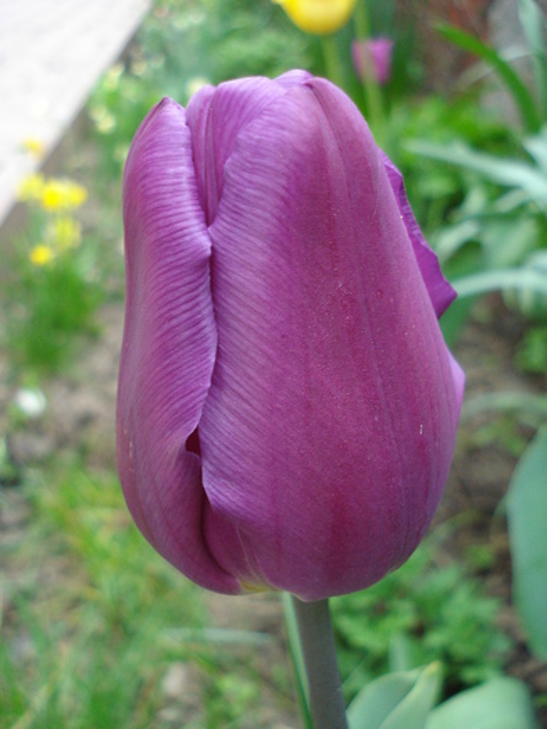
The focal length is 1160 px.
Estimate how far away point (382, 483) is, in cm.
14.2
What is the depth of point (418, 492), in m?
0.145
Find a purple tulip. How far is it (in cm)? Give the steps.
Location: (281, 346)
Edge pixels: (251, 79), (306, 596)
Apparent size = √((306 - 251)² + (596 - 79)²) = 520 px
Physical size ≈ 6.3 cm
Depth = focal length × physical size / apparent size = 1160 × 6.3 / 520 = 14.1 cm
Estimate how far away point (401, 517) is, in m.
0.144
